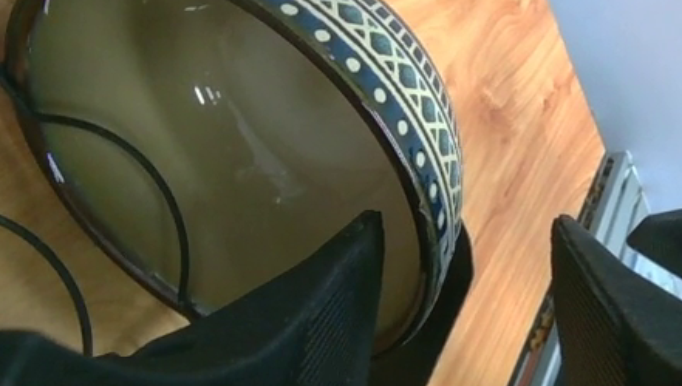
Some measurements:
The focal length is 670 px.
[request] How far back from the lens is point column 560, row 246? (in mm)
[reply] Roughly 118 mm
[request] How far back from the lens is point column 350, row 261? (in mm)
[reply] Roughly 111 mm
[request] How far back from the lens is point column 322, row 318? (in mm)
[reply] Roughly 93 mm
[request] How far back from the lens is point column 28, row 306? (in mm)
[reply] Roughly 191 mm
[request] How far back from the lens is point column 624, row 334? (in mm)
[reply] Roughly 76 mm
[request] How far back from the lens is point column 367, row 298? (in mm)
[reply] Roughly 118 mm
